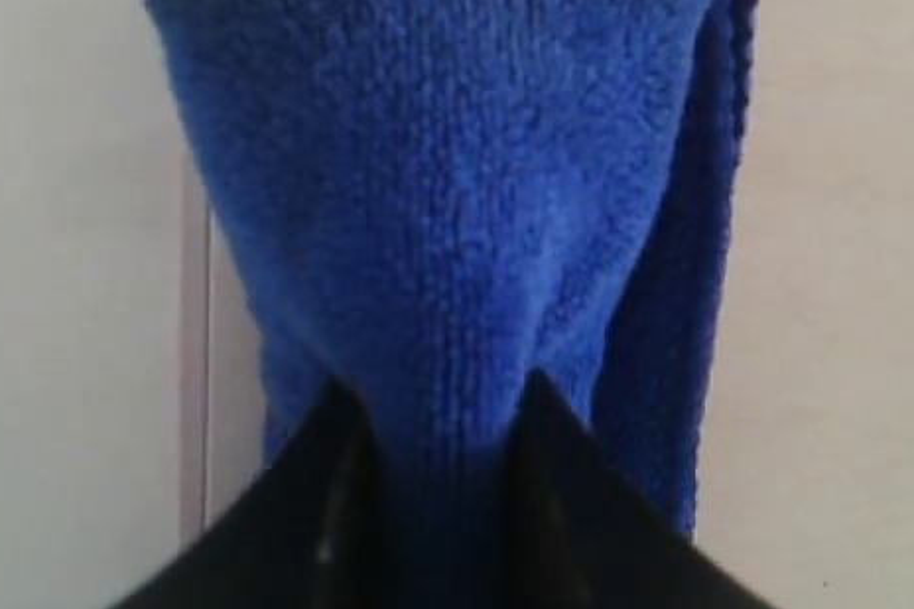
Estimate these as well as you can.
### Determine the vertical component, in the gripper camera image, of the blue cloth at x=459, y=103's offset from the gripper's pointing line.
up 5 cm

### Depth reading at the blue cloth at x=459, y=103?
roughly 9 cm

